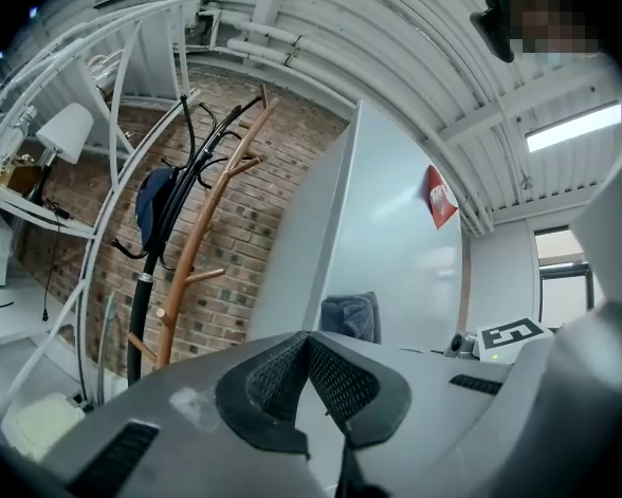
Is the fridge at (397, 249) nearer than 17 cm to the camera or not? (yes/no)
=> No
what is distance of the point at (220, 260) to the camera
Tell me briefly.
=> 66.6 cm.
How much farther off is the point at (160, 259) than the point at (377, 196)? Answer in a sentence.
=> Depth difference is 13.4 cm.
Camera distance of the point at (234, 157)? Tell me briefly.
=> Estimated at 37.9 cm.
